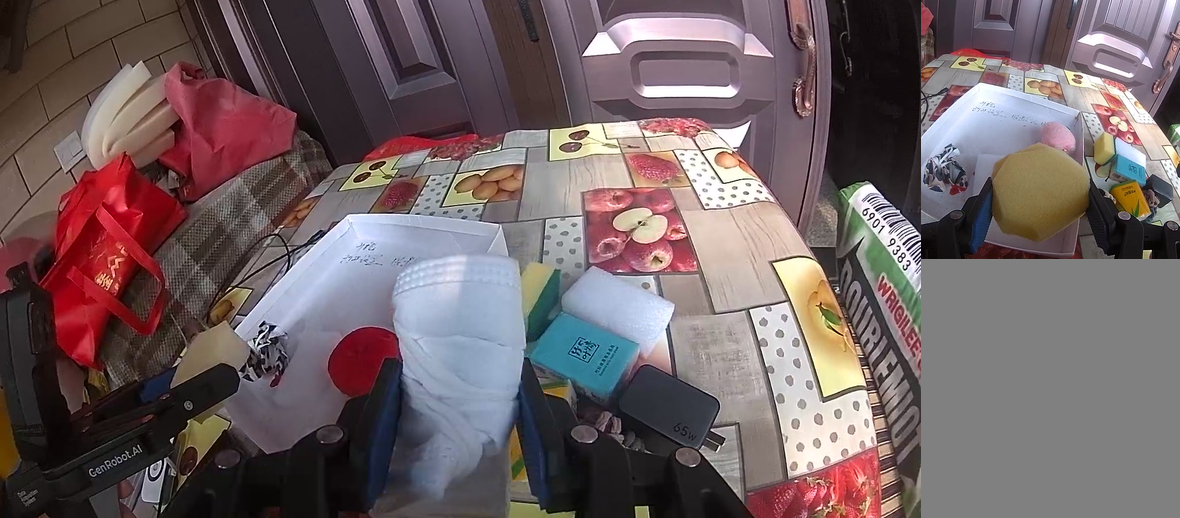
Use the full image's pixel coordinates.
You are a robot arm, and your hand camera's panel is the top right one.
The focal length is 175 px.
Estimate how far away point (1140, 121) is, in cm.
52.2
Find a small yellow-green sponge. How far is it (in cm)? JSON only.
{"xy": [1103, 148], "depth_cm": 31.2}
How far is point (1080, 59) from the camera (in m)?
0.872
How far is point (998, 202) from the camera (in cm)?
9.5
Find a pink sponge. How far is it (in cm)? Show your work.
Pixel: (1058, 135)
Opposite edges: (1040, 129), (1075, 143)
Span in the image = sqrt((1075 - 1040)^2 + (143 - 129)^2) = 38 px
Physical span ≈ 6.8 cm
Distance = focal length * physical span / span in the image = 175 * 6.8 / 38 = 31.3 cm
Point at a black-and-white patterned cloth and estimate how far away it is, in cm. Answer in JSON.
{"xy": [945, 171], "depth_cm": 21.6}
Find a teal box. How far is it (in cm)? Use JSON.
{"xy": [1128, 171], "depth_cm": 29.8}
